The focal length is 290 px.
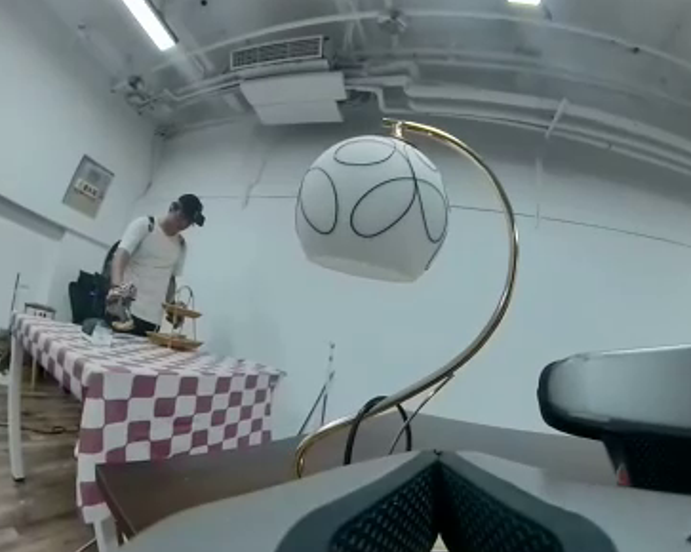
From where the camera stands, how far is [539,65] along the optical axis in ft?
5.329

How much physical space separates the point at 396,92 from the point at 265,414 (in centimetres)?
236.8

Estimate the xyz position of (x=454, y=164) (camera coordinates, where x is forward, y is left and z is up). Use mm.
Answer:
(2211, -853, 955)

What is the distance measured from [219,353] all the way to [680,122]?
4.718 meters

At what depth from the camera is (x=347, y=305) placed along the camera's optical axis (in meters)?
2.153

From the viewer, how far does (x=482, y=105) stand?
70.35 inches

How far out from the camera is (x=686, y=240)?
131.9 centimetres

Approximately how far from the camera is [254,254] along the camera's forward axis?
2570mm

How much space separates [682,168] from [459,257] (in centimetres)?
210.7

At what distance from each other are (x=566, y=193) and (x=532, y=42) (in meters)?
1.333

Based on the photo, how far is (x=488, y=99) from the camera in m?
1.676

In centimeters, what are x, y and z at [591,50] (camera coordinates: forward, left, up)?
(145.7, -179.6, 197.1)

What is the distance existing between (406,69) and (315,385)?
2.466 m

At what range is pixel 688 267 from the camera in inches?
49.86

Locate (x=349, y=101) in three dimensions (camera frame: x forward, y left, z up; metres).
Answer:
(2.327, 0.039, 1.474)

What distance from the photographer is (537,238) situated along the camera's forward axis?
180.5 centimetres

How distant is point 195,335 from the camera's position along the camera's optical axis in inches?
94.10

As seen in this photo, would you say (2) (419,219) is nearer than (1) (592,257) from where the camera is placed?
Yes

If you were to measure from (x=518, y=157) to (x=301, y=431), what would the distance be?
2793mm

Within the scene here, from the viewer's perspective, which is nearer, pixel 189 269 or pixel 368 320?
pixel 368 320

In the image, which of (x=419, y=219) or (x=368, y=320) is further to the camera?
(x=368, y=320)
